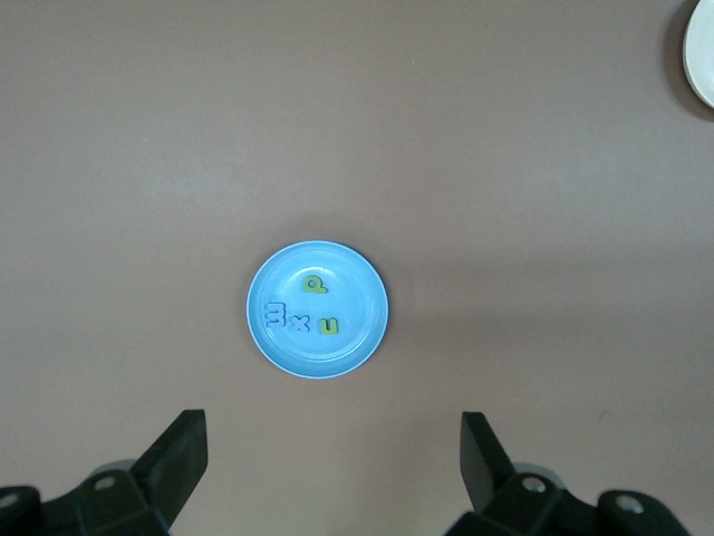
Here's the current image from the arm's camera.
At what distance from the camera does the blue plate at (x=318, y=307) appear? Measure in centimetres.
63.1 centimetres
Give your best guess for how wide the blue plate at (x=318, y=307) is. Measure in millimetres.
199 millimetres
